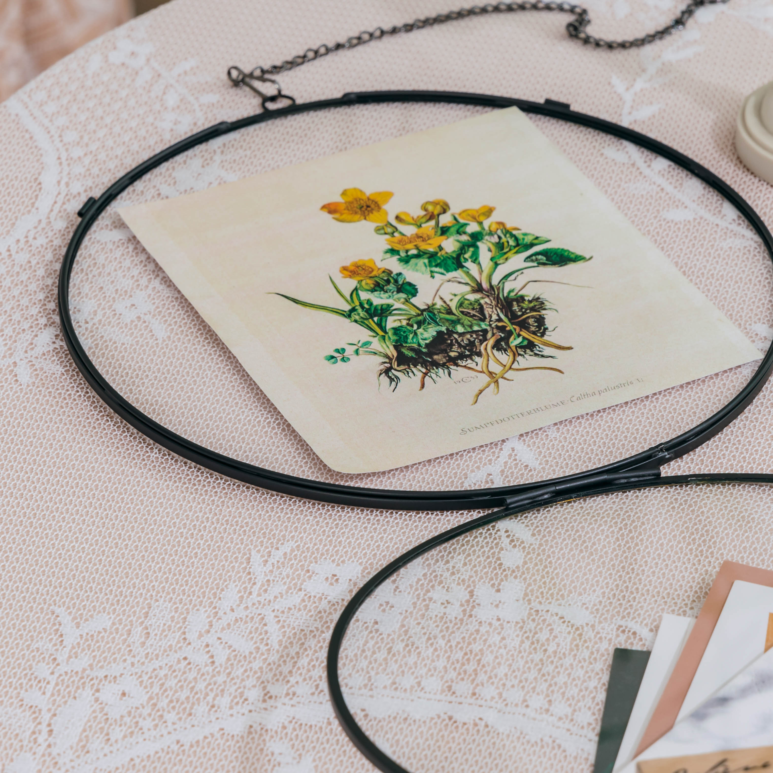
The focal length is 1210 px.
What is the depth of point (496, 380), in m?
0.27
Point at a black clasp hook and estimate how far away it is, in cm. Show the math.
Pixel: (261, 79)
Edges: (228, 69), (294, 103)
Size in pixels = √((294 - 228)² + (103 - 69)²) = 74 px
Real size ≈ 2.1 cm
Distance = focal length · real size / size in pixels = 1210 · 2.1 / 74 = 34.3 cm
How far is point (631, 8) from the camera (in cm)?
37.1
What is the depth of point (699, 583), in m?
0.24
